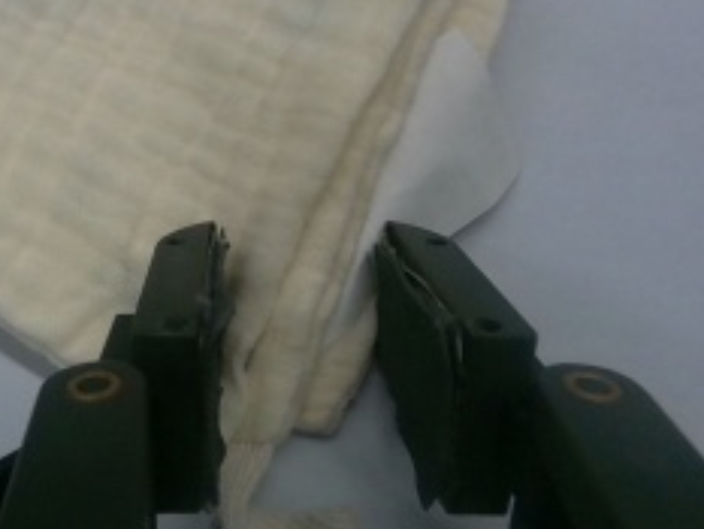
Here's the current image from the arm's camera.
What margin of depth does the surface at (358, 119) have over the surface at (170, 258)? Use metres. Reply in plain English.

I'd say 0.020 meters.

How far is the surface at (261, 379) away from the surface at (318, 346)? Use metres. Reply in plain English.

Approximately 0.009 meters.

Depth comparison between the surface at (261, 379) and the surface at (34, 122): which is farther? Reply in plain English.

The surface at (34, 122) lies farther out.

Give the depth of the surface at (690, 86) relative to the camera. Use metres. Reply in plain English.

It's roughly 0.135 meters from the lens.

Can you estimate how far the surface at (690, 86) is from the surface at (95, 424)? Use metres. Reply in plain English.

Best guess: 0.125 meters.

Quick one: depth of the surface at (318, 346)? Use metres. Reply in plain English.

0.094 meters from the camera.

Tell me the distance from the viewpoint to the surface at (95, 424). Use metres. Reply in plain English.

0.062 meters from the camera.

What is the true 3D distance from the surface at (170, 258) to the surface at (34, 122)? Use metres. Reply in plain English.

Approximately 0.060 meters.

